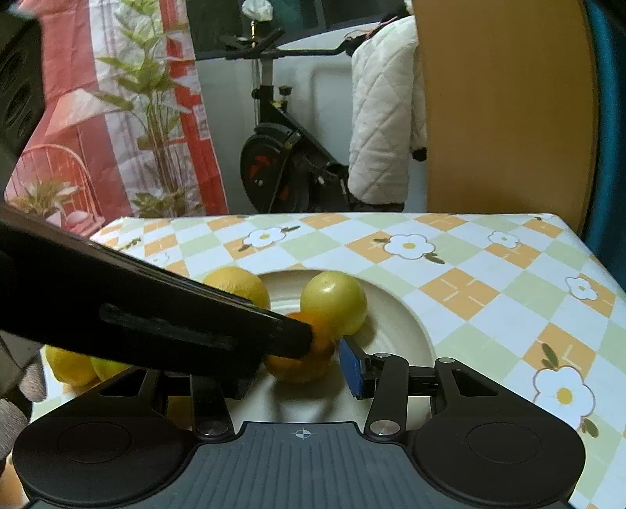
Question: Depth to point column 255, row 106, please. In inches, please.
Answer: About 55.5 inches

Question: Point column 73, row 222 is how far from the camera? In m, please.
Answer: About 0.754 metres

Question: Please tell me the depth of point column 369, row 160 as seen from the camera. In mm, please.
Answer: About 660 millimetres

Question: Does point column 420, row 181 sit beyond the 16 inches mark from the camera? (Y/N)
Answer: Y

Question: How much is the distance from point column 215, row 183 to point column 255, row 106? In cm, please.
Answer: About 64.7 centimetres

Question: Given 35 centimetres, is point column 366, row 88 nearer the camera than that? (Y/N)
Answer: N

